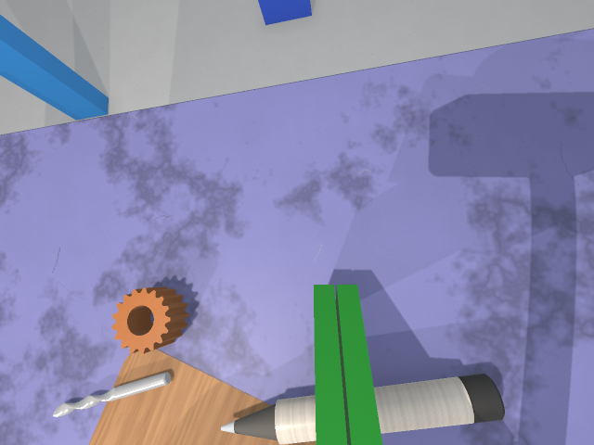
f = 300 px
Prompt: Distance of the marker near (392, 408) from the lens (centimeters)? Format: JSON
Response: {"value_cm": 12.7}

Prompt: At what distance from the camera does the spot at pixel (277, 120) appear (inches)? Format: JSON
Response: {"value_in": 7.0}

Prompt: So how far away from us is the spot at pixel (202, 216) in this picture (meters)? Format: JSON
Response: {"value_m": 0.174}

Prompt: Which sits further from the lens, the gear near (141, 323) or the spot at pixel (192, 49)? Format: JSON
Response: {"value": "spot at pixel (192, 49)"}

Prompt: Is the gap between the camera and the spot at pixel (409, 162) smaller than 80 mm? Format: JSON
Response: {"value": false}

